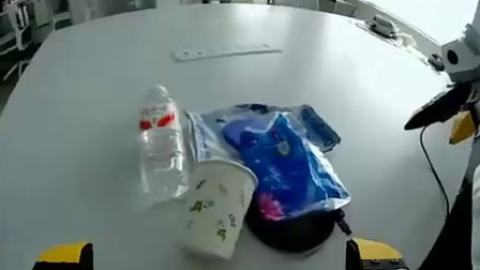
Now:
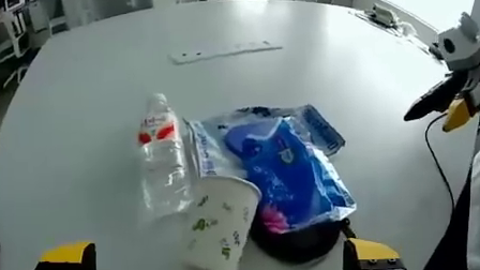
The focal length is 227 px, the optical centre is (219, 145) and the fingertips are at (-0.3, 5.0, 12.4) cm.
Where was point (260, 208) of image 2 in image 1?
[256, 195]
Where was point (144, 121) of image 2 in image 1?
[145, 110]
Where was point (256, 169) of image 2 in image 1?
[253, 160]
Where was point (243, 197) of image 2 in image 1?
[240, 181]
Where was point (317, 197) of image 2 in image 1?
[312, 188]
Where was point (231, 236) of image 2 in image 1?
[227, 218]
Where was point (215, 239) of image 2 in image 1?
[212, 220]
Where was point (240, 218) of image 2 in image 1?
[236, 201]
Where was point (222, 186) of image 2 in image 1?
[219, 170]
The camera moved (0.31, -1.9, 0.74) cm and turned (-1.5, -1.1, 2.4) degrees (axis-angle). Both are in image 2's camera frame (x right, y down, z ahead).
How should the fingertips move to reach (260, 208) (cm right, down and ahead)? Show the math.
Match in image 1: (256, 195)
Lens distortion: small
Without the rotation = (256, 195) rotated by (1.5, 1.1, -2.4) degrees = (262, 187)
Shift in y = 187 - 208 = -21 px
Pixels from centre = 187 - 145 = 42 px
Depth = (focal length · move down - pixels from centre · move ahead) / shift = (227 · (-1.9) - 42 · 0.74) / (-21) = (-431.3 - 31.08) / (-21) = -462.38 / (-21) = 22.0 cm
Right of the camera ≈ 4.1 cm
Down from the camera ≈ 6.3 cm
From the fingertips = (right, down, depth) - fingertips = (4.1, 6.3, 22.0) - (-0.3, 5.0, 12.4) = (4.4, 1.3, 9.6) cm
Between the fingers? no
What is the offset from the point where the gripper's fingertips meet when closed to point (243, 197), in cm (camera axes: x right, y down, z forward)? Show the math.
Match in image 1: (240, 181)
Lens distortion: small
Without the rotation = (240, 181) rotated by (1.5, 1.1, -2.4) degrees = (246, 174)
Shift in y = 174 - 197 = -23 px
Pixels from centre = 174 - 145 = 29 px
Depth = (focal length · move down - pixels from centre · move ahead) / shift = (227 · (-1.9) - 29 · 0.74) / (-23) = (-431.3 - 21.46) / (-23) = -452.76 / (-23) = 19.7 cm
Right of the camera = (x - centre x) · depth / focal length = (243 - 219) · 19.7 / 227 = 2.1 cm
Down from the camera = (y - centre y) · depth / focal length = (197 - 145) · 19.7 / 227 = 4.5 cm
From the fingertips = (right, down, depth) - fingertips = (2.1, 4.5, 19.7) - (-0.3, 5.0, 12.4) = (2.4, -0.5, 7.3) cm
Between the fingers? no
